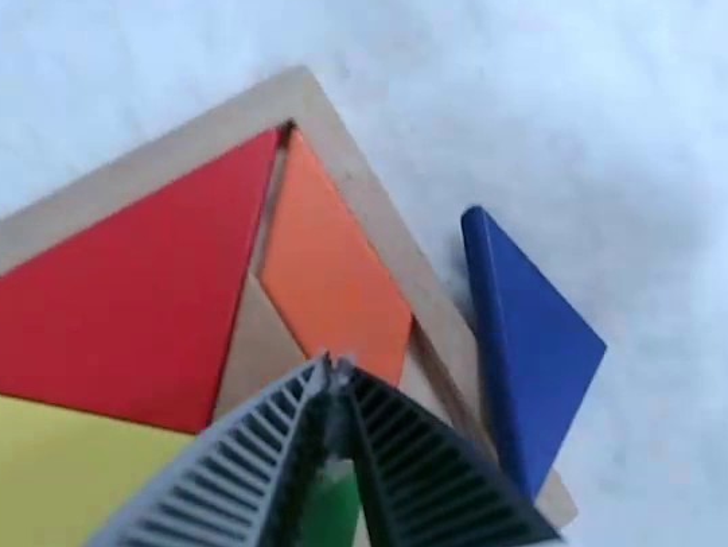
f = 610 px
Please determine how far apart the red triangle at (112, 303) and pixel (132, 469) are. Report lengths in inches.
I get 1.3 inches.
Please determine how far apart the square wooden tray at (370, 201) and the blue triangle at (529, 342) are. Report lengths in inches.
I get 1.8 inches.
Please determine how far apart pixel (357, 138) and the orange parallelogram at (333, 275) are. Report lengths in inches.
I get 1.3 inches.
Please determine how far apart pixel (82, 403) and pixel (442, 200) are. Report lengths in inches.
I get 3.5 inches.
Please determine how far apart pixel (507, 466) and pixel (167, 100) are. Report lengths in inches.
I get 4.3 inches.
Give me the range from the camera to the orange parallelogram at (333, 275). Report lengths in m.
Close to 0.131 meters.
